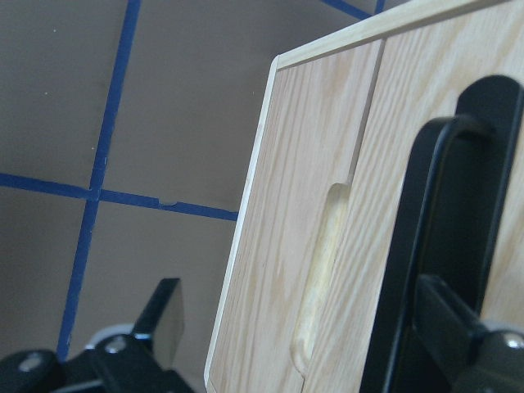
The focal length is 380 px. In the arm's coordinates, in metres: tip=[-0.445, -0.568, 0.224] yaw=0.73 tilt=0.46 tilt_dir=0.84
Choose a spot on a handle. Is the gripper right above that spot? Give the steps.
Handle: pixel (333, 220)
Going straight down, the gripper lands at: (180, 204)
Offset right in the image ≈ 0.068 m
Offset up in the image ≈ 0.007 m, after correcting for the viewing angle (in raw pixels, the point is below the landing spot)
Image right, in the arm's axes = (cos(yaw), sin(yaw)) = (cos(0.73), sin(0.73)) = (0.745, 0.667)
Image up, in the arm's axes = (-sin(yaw), cos(yaw)) = (-0.667, 0.745)
Move = offset right · image right + offset up · image up = 0.068 · (0.745, 0.667) + 0.007 · (-0.667, 0.745) = (0.046, 0.051) m
New position = tip + move = (-0.445, -0.568) + (0.046, 0.051) = (-0.399, -0.517) m
Distance to move = √(0.046² + 0.051²) = 0.069 m
Lined up (within 0.02 m)? 0.069 ≥ 0.02, so no
